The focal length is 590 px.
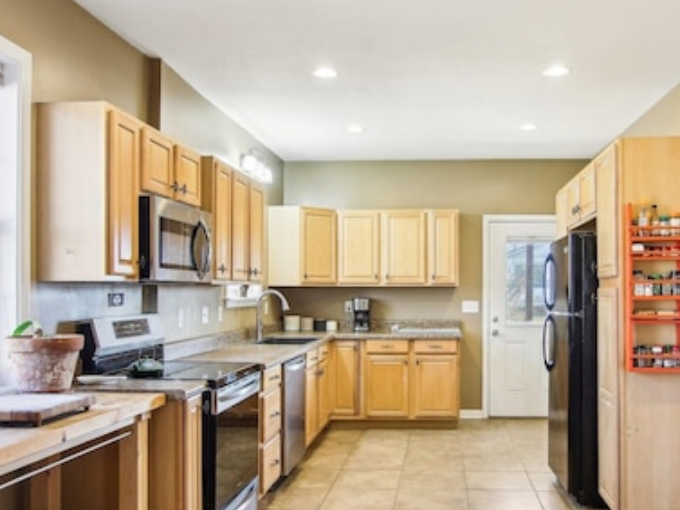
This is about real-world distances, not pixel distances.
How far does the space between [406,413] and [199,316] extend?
227cm

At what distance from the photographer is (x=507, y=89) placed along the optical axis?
3898 mm

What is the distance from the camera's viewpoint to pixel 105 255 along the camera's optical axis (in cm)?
267

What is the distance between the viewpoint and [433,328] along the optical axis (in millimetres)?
5890

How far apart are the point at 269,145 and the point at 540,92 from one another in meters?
2.67

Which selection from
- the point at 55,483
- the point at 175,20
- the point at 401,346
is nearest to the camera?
the point at 55,483

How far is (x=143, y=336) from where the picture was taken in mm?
3356

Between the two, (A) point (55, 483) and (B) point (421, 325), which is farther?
(B) point (421, 325)

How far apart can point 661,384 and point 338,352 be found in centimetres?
318

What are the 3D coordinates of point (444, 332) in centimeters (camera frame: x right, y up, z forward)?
(100, -74, 552)

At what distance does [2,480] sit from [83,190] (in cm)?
118

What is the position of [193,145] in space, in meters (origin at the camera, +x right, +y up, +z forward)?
(-0.97, 0.74, 4.17)

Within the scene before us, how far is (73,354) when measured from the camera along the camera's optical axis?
7.74 feet

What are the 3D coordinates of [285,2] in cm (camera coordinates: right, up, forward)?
(-24, 119, 289)

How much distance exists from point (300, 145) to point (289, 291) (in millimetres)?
1508

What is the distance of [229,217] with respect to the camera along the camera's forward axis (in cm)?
397

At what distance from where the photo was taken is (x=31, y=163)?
2670 mm

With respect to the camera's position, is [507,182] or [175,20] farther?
[507,182]

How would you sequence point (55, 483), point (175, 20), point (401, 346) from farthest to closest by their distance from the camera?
1. point (401, 346)
2. point (175, 20)
3. point (55, 483)

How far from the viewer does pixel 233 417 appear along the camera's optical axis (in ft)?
9.68

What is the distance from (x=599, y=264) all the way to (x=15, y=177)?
290 cm

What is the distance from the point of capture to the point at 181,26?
3206mm

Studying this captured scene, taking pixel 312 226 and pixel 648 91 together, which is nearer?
pixel 648 91
